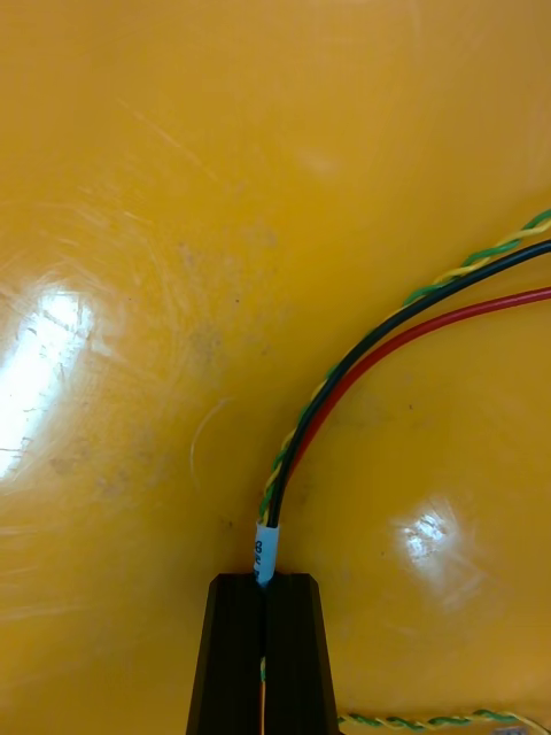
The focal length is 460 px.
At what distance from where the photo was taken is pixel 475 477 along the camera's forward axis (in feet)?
0.300

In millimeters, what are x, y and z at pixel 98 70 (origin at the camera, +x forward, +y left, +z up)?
(69, 26, 46)

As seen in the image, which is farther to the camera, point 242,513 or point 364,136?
point 242,513

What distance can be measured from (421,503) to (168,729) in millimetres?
93

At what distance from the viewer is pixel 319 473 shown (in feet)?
0.301

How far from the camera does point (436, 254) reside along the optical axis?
0.077 meters

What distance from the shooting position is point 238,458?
0.091 m

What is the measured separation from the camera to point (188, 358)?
0.084m

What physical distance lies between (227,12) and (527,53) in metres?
0.045

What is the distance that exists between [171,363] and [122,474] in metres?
0.027

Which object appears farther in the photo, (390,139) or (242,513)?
(242,513)

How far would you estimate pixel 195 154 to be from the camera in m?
0.072

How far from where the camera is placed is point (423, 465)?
91 millimetres

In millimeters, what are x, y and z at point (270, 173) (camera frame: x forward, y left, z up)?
(73, -1, 31)

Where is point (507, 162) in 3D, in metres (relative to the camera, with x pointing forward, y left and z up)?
(0.072, -0.039, 0.033)

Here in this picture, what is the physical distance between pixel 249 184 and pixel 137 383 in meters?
0.041

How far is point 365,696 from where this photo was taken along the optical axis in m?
0.114

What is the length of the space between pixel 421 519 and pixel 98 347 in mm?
74

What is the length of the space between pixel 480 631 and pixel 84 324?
0.365ft

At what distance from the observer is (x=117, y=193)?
7.5cm
